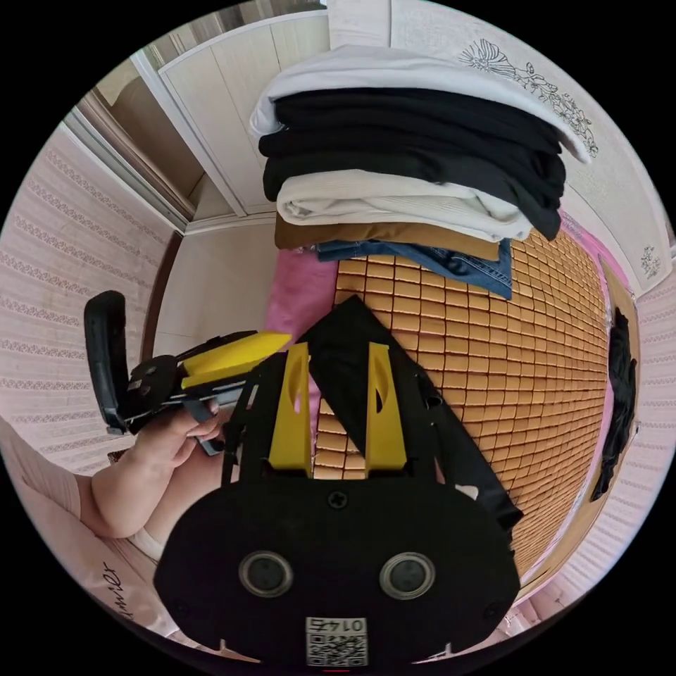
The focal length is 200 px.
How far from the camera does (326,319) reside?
29.4 cm

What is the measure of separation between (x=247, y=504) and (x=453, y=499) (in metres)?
0.058

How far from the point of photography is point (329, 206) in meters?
0.183

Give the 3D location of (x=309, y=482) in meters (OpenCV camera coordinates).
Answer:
(-0.009, 0.039, 0.048)

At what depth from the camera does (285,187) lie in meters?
0.157

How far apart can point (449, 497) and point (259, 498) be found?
5.4 cm

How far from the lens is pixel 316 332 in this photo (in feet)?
0.963

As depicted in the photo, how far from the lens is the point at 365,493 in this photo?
0.045 m

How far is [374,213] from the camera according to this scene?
0.189 m

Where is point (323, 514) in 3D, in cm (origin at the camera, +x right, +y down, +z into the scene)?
(-0.4, 4.4, 4.0)

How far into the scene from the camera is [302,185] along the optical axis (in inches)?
6.01

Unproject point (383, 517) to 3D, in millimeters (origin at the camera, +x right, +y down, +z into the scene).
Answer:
(11, 45, 39)

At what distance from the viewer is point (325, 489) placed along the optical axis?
4.6 cm

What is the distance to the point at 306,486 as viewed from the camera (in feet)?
0.154
